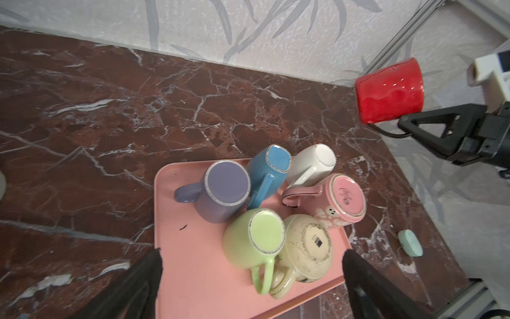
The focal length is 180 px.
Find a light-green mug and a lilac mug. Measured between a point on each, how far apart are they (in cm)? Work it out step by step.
Light-green mug: pixel (254, 236), depth ≈ 24.1 cm
Lilac mug: pixel (218, 195), depth ≈ 26.7 cm
Difference across the image ≈ 7.0 cm
Depth difference = 26.7 - 24.1 = 2.6 cm
Total distance = √(difference across the image² + depth difference²) = √(7.0² + 2.6²) = 7.5 cm
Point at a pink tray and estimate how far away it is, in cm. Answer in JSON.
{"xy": [208, 289], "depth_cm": 28.0}
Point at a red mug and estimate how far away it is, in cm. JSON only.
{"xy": [390, 89], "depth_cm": 27.9}
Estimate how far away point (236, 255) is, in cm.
26.9
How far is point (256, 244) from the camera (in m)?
0.24
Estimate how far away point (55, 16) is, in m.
0.40
